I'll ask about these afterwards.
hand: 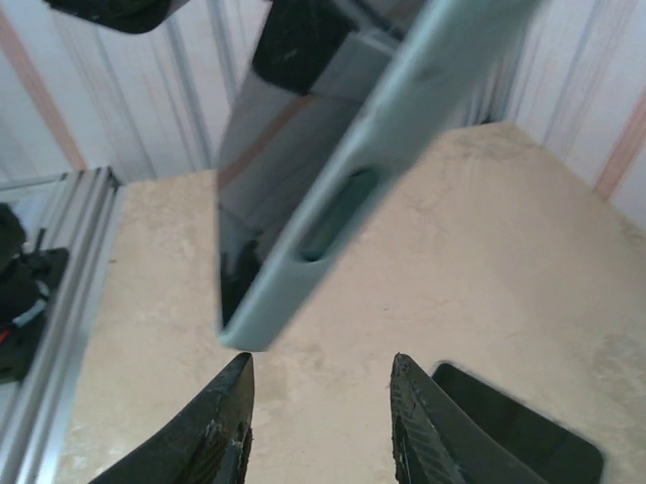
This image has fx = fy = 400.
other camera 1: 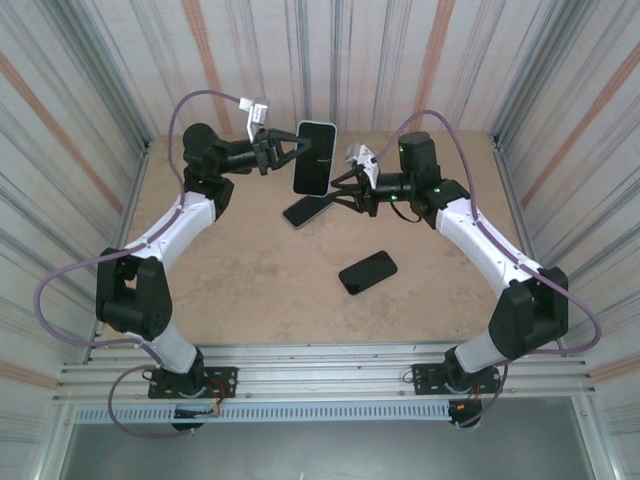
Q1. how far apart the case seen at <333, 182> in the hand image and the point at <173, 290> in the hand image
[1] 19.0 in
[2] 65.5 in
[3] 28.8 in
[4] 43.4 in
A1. 1

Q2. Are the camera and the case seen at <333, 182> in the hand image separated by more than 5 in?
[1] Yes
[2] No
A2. 2

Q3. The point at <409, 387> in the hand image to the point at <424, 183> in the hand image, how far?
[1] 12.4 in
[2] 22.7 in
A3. 2

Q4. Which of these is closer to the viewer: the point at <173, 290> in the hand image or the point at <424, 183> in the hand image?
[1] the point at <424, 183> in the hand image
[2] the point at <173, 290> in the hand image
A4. 2

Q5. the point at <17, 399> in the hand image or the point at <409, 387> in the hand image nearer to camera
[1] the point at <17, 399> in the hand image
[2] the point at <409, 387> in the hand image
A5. 2

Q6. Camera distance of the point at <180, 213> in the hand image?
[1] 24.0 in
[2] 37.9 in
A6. 1

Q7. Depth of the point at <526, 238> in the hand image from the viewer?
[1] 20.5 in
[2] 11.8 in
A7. 1

